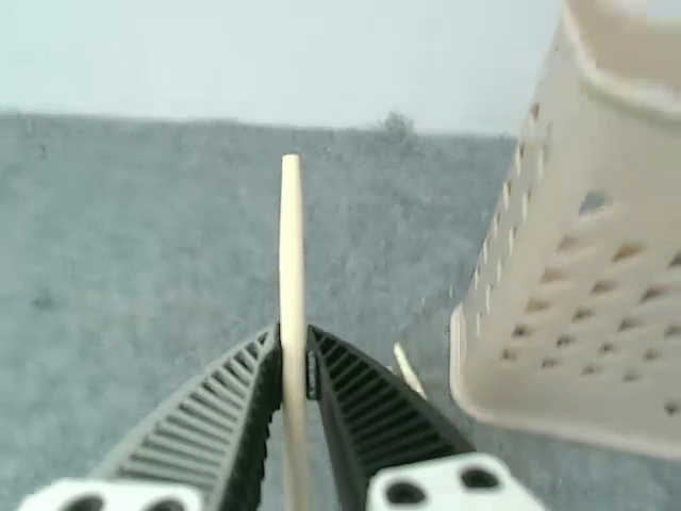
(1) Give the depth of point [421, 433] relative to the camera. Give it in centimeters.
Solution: approximately 8.7 centimeters
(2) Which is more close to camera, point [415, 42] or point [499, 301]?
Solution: point [499, 301]
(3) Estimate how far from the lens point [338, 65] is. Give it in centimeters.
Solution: approximately 36.6 centimeters
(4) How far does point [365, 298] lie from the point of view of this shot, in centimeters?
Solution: approximately 27.9 centimeters
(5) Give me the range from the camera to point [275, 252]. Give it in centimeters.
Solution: approximately 30.0 centimeters
